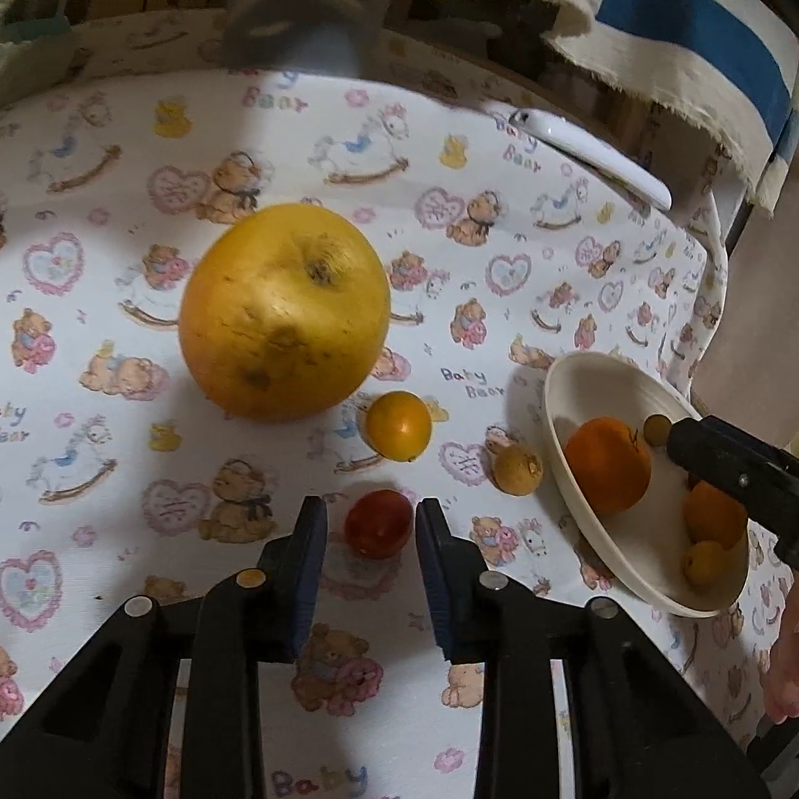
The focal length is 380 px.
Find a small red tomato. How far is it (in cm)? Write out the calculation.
Position in the image: (378, 523)
Endpoints: (378, 490), (378, 560)
Size in pixels = 560 − 490 = 70 px
Real size ≈ 2.5 cm
Depth = focal length × real size ÷ size in pixels = 380 × 2.5 ÷ 70 = 13.6 cm
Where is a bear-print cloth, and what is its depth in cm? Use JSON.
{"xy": [62, 431], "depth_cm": 13.5}
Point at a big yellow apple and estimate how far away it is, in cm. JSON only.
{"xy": [284, 310], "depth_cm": 11.5}
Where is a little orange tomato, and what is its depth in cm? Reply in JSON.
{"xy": [398, 425], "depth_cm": 15.5}
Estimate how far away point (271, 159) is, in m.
0.136
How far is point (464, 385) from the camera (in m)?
0.218
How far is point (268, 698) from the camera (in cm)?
9.1
